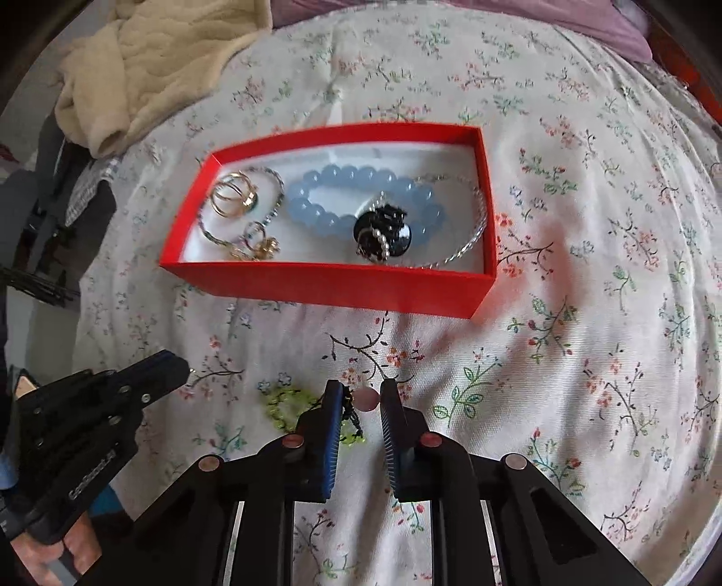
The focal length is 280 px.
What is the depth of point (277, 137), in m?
0.142
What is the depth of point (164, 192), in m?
0.263
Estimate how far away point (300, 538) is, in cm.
12.9
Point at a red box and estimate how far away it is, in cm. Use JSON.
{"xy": [315, 281], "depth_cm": 12.7}
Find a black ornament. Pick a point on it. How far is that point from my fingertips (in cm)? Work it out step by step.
Where the fingertips would meet: pixel (364, 393), depth: about 12.9 cm
Black ornament: pixel (384, 232), depth: about 10.6 cm
Ahead = object depth - fingertip depth = 10.6 - 12.9 = -2.3 cm
Right of the fingertips: about 0.8 cm
Down from the fingertips: about -7.0 cm
Distance = sqrt(ahead^2 + right^2 + down^2) = sqrt((-2.3)^2 + 0.8^2 + (-7.0)^2) = 7.4 cm
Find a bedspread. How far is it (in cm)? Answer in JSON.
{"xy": [586, 315], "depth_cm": 12.2}
